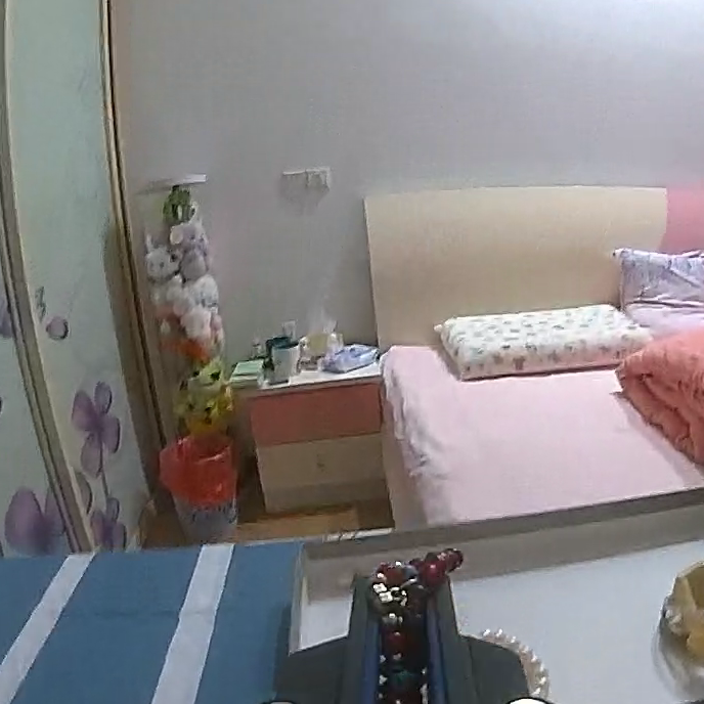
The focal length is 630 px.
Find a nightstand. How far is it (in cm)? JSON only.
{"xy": [315, 428], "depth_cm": 205.2}
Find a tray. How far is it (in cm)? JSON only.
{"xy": [571, 580], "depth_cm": 42.0}
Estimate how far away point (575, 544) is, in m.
0.446
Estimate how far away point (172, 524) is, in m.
2.096
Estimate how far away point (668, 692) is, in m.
0.307
